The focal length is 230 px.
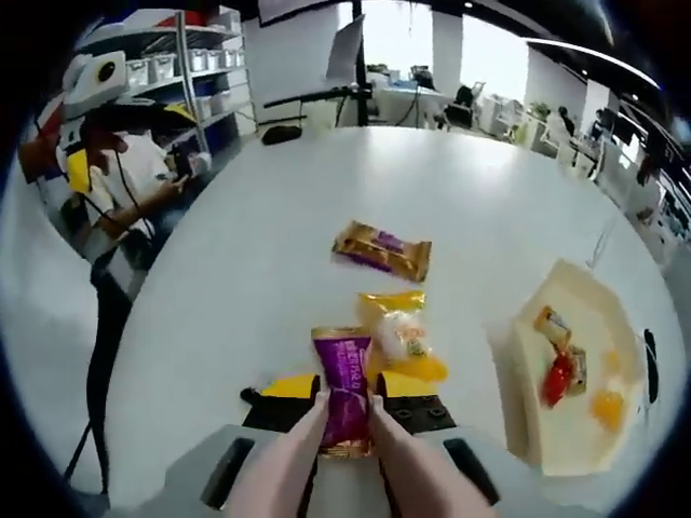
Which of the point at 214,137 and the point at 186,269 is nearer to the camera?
the point at 186,269

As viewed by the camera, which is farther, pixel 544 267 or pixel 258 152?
pixel 258 152

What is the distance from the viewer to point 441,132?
50.1 centimetres

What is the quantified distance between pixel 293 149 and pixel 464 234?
37.1 cm

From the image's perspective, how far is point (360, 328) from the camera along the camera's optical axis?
15.4cm

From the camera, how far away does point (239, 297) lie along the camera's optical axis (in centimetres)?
18.3

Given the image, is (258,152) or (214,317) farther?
(258,152)

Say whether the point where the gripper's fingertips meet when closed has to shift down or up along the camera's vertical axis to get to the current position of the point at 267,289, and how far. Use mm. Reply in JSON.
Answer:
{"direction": "up", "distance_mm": 36}

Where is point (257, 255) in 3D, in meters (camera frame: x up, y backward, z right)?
(0.012, -0.216, -0.093)

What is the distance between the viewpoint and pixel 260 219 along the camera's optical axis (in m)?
0.255

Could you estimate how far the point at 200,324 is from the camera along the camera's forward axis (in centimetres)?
16.5

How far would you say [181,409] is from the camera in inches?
4.48

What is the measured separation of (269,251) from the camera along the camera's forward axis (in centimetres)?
21.8

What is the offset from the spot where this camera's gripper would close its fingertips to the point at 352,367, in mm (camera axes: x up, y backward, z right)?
(-6, -3, -10)

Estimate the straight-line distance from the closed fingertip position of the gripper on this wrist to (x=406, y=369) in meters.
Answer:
0.025

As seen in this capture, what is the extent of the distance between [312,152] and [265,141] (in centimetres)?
16.9

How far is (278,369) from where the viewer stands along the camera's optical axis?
14.3cm

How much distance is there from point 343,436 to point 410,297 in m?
0.107

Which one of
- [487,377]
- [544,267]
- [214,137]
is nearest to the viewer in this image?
[487,377]

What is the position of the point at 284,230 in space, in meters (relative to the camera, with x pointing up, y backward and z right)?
(0.040, -0.239, -0.071)

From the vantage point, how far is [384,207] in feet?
0.849

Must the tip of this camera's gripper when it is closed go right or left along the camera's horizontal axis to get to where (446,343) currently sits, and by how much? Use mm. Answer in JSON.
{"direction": "right", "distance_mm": 59}

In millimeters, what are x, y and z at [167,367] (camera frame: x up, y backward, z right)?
(-86, -135, -156)

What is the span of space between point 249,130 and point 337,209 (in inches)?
150.50

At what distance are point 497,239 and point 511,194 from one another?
0.471ft

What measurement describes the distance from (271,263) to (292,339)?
0.081 m

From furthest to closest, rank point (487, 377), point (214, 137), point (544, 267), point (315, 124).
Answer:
point (214, 137)
point (315, 124)
point (544, 267)
point (487, 377)
